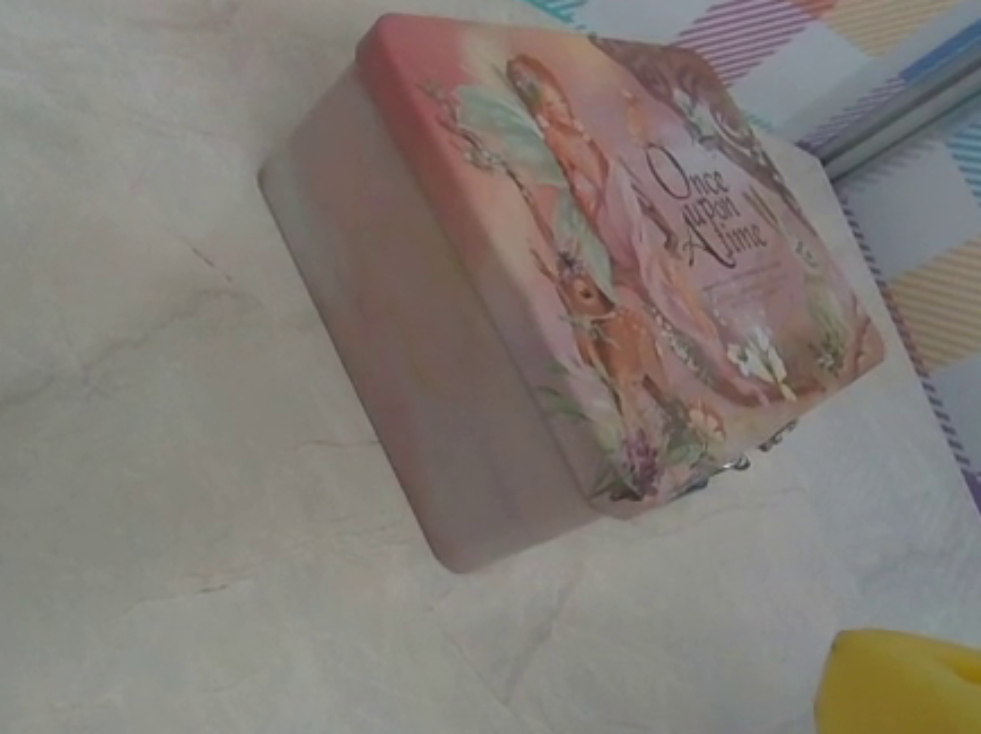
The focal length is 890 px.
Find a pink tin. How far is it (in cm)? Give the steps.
Pixel: (584, 301)
Opposite edges: (450, 21), (680, 492)
Apparent span = √((680 − 450)² + (492 − 21)²) = 524 px
Actual span ≈ 17.5 cm
Depth = focal length × actual span / apparent span = 890 × 17.5 / 524 = 29.7 cm
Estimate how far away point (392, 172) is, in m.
0.29
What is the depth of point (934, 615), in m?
0.51
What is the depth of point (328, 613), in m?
0.28
